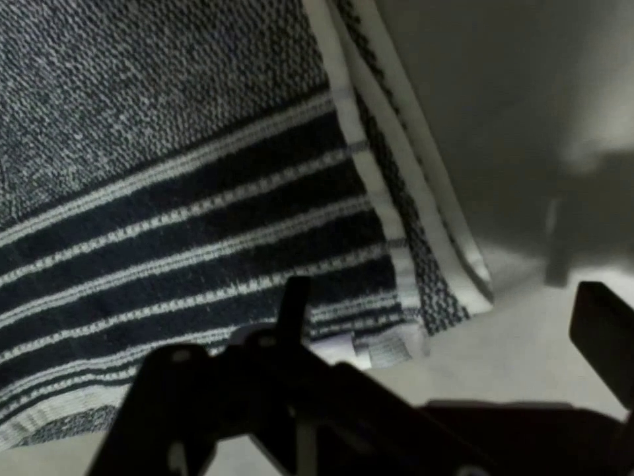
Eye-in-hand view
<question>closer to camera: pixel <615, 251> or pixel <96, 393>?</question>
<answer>pixel <615, 251></answer>
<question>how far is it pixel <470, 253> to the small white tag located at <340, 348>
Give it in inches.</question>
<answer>2.6</answer>
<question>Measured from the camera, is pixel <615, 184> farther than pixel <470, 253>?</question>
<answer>No.</answer>
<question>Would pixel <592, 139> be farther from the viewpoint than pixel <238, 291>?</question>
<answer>No.</answer>
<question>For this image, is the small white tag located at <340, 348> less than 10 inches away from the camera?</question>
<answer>Yes.</answer>
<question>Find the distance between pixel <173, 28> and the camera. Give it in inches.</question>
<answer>7.4</answer>
